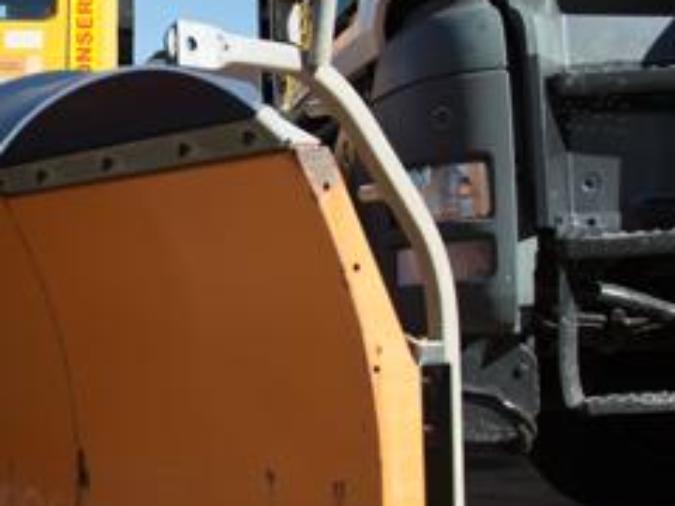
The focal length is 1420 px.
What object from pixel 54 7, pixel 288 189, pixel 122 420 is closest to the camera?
pixel 288 189

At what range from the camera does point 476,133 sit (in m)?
3.38

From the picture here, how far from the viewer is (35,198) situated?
3.24 metres

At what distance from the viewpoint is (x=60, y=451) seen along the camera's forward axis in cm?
329

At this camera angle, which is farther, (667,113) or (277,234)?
(667,113)

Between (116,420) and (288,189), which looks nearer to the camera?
(288,189)

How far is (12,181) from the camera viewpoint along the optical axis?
326 cm

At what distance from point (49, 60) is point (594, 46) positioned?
149 inches

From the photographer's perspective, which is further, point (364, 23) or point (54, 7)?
point (54, 7)

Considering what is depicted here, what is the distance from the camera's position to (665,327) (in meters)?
3.61

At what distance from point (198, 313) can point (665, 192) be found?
129cm

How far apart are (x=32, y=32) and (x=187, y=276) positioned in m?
4.18

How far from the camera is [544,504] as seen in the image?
628 centimetres

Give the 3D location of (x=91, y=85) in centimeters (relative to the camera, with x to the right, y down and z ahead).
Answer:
(-46, -32, 264)

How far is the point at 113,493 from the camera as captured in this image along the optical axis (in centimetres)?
313

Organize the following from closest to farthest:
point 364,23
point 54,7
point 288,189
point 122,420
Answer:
point 288,189, point 122,420, point 364,23, point 54,7

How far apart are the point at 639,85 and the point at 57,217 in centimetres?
142

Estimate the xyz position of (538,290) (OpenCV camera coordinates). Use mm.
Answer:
(475, 90, 3467)

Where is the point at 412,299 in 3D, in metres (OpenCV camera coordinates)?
(0.18, 0.11, 3.54)

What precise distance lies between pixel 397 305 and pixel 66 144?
0.96 meters

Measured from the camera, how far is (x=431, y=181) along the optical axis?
343 centimetres

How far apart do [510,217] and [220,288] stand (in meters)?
0.83

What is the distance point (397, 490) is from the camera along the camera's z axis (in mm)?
2488
